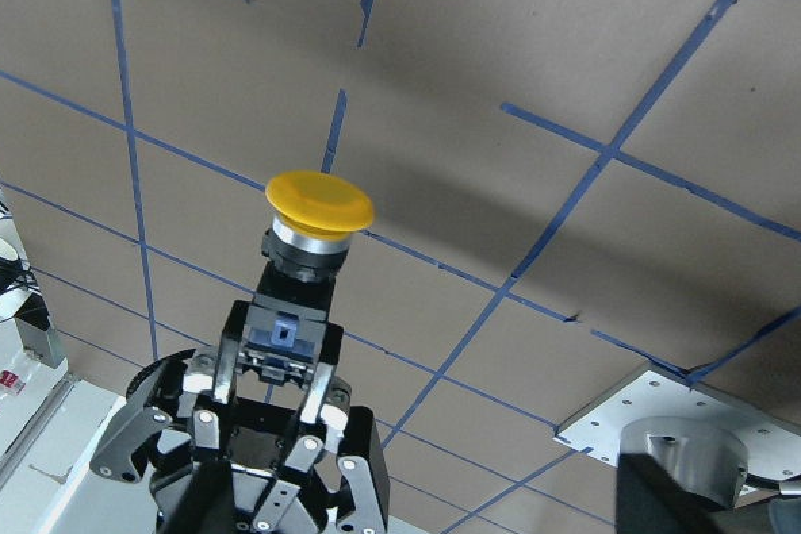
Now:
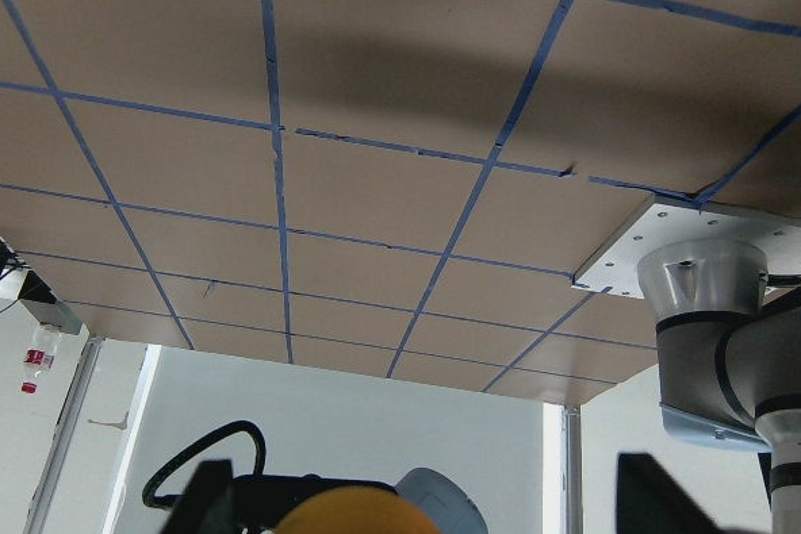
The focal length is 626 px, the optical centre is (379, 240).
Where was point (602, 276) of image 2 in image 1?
[585, 434]
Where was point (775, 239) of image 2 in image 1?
[759, 437]
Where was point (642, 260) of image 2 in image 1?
[627, 426]
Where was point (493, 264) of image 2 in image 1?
[481, 395]
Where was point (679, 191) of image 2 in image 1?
[674, 364]
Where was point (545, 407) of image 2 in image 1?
out of view
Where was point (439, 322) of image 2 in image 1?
[414, 445]
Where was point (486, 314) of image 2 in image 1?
[462, 448]
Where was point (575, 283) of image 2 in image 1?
[558, 435]
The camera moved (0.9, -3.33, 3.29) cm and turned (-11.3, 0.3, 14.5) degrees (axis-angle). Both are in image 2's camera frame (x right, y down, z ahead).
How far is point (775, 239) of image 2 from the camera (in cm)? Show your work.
Same point in image 1: (759, 437)
Lens distortion: small
Corrected for the turn = (759, 437) rotated by (11.3, -0.3, -14.5) degrees = (766, 212)
Parallax in y = 212 − 239 = -27 px
Pixels from centre = 212 − 240 = -28 px
Depth = (focal length × move down − pixels from centre × move ahead) / parallax = (626 × (-3.33) − (-28) × 3.29) / (-27) = (-2084.58 − (-92.12)) / (-27) = -1992.46 / (-27) = 73.8 cm
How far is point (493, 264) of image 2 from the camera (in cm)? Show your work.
Same point in image 1: (481, 395)
Lens distortion: small
Corrected for the turn = (481, 395) rotated by (11.3, -0.3, -14.5) degrees = (495, 241)
Parallax in y = 241 − 264 = -23 px
Pixels from centre = 241 − 240 = 1 px
Depth = (focal length × move down − pixels from centre × move ahead) / parallax = (626 × (-3.33) − 1 × 3.29) / (-23) = (-2084.58 − 3.29) / (-23) = -2087.87 / (-23) = 90.8 cm
